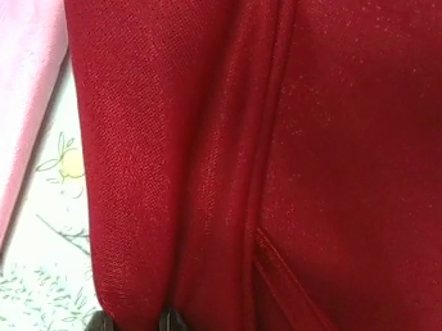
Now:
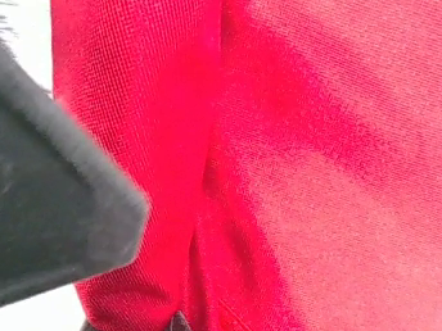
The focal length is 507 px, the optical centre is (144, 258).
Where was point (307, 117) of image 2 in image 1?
out of view
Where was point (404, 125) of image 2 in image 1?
out of view
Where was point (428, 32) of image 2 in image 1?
out of view
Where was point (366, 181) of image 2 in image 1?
out of view
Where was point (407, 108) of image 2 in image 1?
out of view
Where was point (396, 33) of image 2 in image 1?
out of view
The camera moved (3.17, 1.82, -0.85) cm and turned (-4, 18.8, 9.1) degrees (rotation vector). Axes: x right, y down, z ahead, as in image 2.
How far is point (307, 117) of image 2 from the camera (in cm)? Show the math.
Same point in image 1: out of view, so can't triangulate
Depth ≈ 12.7 cm
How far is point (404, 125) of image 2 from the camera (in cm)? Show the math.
Same point in image 1: out of view, so can't triangulate
Depth ≈ 12.6 cm
